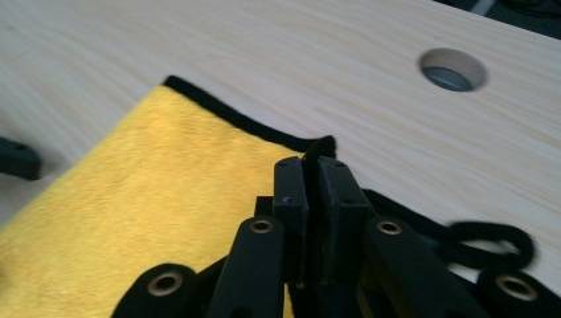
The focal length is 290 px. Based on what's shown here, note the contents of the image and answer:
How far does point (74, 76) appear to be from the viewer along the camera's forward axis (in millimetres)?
217

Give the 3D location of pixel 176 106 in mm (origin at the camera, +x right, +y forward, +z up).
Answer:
(-60, 166, 30)

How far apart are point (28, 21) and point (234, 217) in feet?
0.914

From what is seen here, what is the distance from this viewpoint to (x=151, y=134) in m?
0.163

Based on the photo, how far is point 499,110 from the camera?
0.193 metres

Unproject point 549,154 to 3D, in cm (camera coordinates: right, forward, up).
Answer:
(16.3, 17.3, 0.3)

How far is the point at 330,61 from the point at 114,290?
0.199 m

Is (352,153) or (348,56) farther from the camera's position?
(348,56)

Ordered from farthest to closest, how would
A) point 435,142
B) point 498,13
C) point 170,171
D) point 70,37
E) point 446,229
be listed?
1. point 498,13
2. point 70,37
3. point 435,142
4. point 170,171
5. point 446,229

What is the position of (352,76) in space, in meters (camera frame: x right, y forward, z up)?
(0.054, 0.214, 0.061)

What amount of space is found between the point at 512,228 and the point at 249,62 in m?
0.195

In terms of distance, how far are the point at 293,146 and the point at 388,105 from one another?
76mm

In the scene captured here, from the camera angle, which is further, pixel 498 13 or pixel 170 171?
pixel 498 13

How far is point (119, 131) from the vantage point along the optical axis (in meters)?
0.164

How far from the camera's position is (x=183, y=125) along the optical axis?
164 mm

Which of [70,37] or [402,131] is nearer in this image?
[402,131]

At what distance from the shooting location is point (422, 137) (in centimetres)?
18.1

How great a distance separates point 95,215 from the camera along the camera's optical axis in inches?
5.65

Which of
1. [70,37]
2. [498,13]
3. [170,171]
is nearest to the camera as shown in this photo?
[170,171]

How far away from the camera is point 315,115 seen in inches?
7.56

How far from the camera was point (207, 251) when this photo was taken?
0.456ft

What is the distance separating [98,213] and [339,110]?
153mm

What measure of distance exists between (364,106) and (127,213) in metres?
0.157
